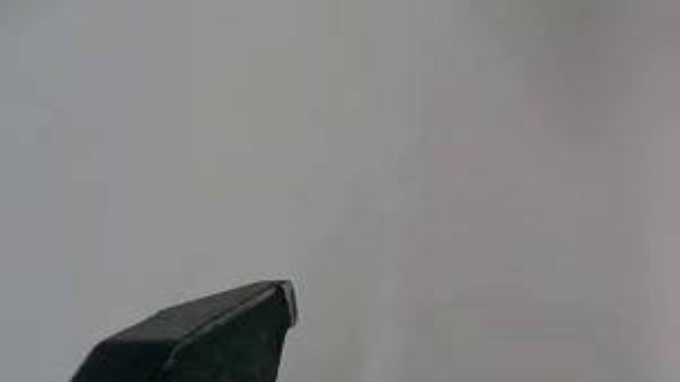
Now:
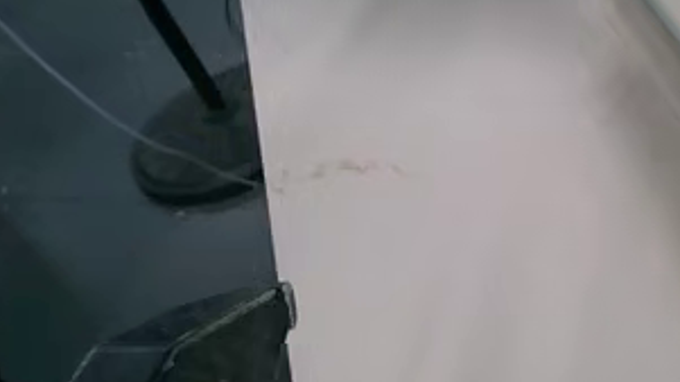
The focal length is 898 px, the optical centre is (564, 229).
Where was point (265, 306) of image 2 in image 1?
on the gripper
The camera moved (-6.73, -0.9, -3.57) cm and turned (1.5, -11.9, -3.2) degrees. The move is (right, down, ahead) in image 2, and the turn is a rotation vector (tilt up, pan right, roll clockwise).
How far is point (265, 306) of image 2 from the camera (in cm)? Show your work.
Same point in image 1: it moves with the camera, so can't triangulate
Depth ≈ 9.5 cm
